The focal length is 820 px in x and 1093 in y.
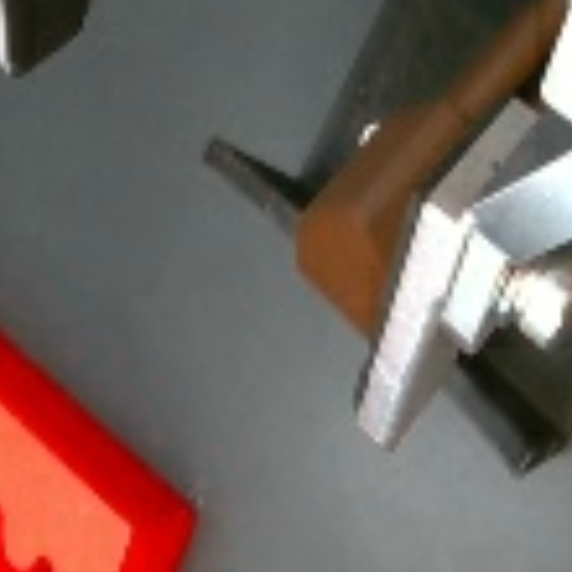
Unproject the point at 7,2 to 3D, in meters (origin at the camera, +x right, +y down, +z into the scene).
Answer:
(-0.054, -0.042, 0.155)

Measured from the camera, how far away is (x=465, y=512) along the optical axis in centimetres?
29.9

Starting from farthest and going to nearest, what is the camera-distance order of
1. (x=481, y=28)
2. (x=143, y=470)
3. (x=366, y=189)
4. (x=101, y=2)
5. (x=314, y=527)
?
1. (x=101, y=2)
2. (x=143, y=470)
3. (x=314, y=527)
4. (x=481, y=28)
5. (x=366, y=189)

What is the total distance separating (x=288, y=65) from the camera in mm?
338

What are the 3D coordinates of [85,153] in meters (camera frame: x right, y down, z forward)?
(-0.094, -0.047, 0.378)

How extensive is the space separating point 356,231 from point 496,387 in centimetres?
6.6

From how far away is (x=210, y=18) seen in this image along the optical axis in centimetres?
35.4

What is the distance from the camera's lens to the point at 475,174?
10.9 cm

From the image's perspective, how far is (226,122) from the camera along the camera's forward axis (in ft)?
1.143

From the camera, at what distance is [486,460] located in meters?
0.298

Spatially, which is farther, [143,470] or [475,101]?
[143,470]

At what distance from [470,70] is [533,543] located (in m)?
0.123

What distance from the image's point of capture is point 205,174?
35.1cm

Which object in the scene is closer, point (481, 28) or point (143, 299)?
point (481, 28)

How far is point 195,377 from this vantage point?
0.347 metres

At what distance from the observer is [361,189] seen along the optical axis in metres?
0.228

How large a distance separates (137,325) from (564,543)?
18.2 cm

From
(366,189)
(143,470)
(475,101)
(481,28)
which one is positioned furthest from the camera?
(143,470)

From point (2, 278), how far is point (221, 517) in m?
0.150

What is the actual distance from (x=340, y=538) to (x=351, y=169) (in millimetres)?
123

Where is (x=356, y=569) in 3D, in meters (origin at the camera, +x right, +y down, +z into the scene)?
(0.026, 0.081, 0.314)

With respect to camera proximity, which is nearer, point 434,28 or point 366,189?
point 366,189

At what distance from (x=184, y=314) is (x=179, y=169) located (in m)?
0.048
